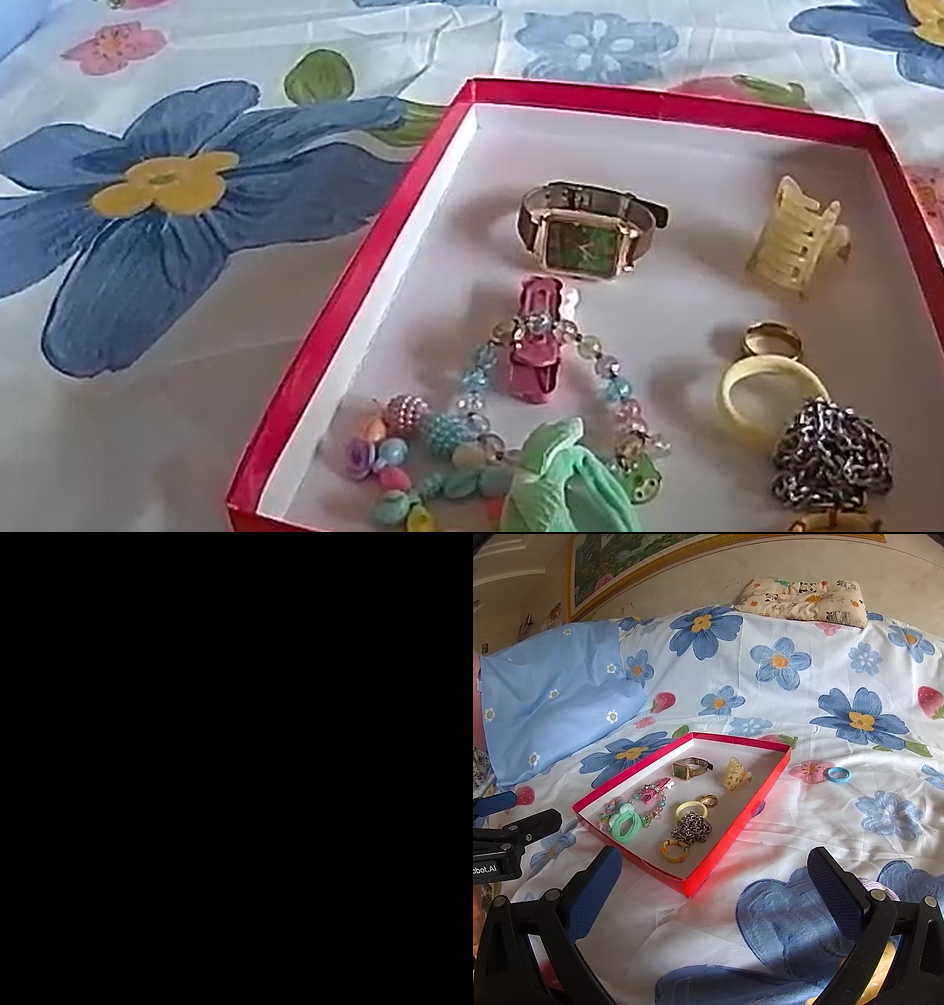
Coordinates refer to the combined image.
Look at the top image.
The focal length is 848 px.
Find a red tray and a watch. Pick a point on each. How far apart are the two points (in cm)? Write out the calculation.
Red tray: at (327, 321), depth ≈ 26.8 cm
Watch: at (588, 224), depth ≈ 31.7 cm
Difference in the image plane ≈ 9.9 cm
Depth difference = 31.7 − 26.8 = 4.9 cm
Straight-line distance = √(difference in the image plane² + depth difference²) = √(9.9² + 4.9²) = 11.0 cm
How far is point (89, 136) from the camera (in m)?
0.511
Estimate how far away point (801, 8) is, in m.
0.600
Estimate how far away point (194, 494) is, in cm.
25.9
